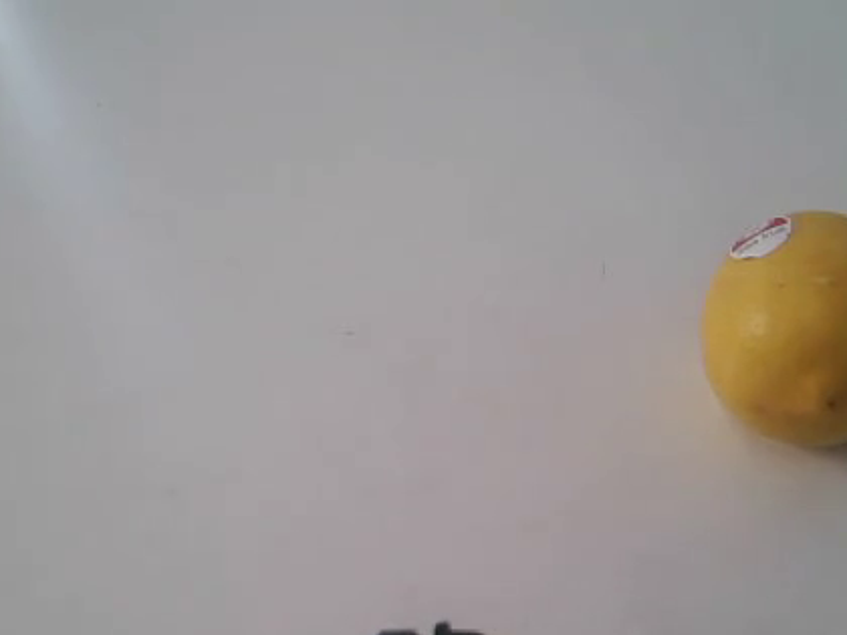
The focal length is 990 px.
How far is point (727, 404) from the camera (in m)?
0.261
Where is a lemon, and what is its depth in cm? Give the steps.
Location: (817, 329)
Edge pixels: (817, 212), (817, 448)
Size in pixels = 448 − 212 = 236 px
True size ≈ 5.9 cm
Depth = focal length × true size / size in pixels = 990 × 5.9 / 236 = 24.8 cm
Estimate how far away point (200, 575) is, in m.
0.262
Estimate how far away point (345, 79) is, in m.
0.426
